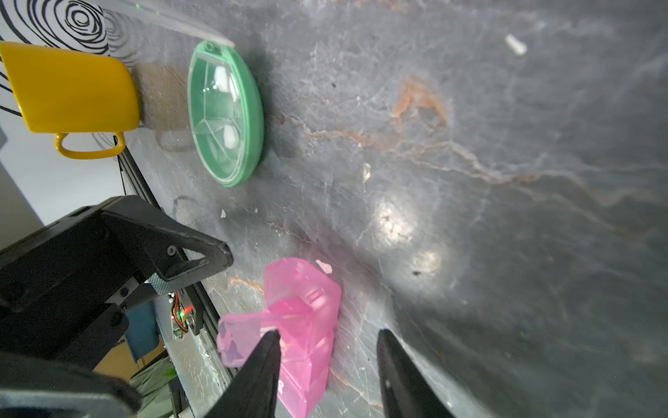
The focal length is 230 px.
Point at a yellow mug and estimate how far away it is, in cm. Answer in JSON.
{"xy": [75, 92], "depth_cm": 24.6}
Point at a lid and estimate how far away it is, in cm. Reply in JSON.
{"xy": [223, 94], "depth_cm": 13.6}
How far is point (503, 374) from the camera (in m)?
0.075
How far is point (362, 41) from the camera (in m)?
0.082
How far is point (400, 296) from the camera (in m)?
0.095
